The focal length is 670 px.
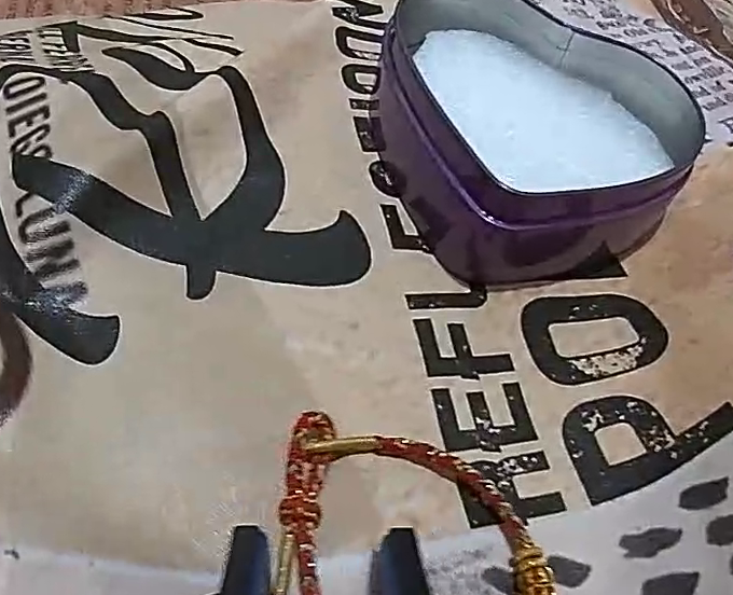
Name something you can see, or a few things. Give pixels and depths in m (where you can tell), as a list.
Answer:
- purple heart-shaped tin (543,142): 0.172 m
- printed bedspread (134,358): 0.138 m
- red-and-gold cord bracelet (425,542)

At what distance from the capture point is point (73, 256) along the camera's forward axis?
5.77 inches

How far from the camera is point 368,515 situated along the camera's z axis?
0.13m

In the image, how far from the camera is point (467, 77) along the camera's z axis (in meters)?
0.18

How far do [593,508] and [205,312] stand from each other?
9.8cm

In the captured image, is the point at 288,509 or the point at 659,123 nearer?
the point at 288,509

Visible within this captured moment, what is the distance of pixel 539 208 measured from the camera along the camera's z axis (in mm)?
156

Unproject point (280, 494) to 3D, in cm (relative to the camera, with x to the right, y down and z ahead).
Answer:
(-1.7, 3.9, 12.6)

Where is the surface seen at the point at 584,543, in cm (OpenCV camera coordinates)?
(4.7, 5.1, 12.9)

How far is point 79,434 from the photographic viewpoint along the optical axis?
122 millimetres

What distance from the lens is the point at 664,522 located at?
4.98 inches

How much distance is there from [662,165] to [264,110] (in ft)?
0.38

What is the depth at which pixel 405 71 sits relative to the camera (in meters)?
0.17

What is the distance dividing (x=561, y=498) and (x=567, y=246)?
0.07 metres

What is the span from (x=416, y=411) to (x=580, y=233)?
67mm

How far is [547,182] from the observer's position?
16.2cm

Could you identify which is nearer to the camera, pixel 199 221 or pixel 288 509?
pixel 288 509

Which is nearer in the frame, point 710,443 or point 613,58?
point 710,443
